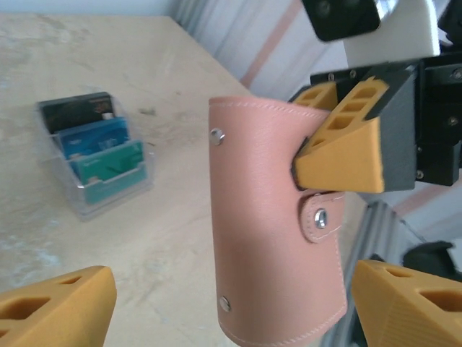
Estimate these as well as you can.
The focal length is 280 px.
Please report the left/right offset of the blue card at (x=89, y=139) from the gripper.
Best guess: 165mm to the left.
Suppose you drive the end effector forward by 500mm. Would you still come up short of the blue card at (x=89, y=139)? Return a boolean.
False
Tell me which way, left or right, the TCP should go for the shiny metal snap at (x=321, y=213).
I'm going with right.
What's the approach-axis offset to the shiny metal snap at (x=321, y=213) from the fingertips?
40mm or so.
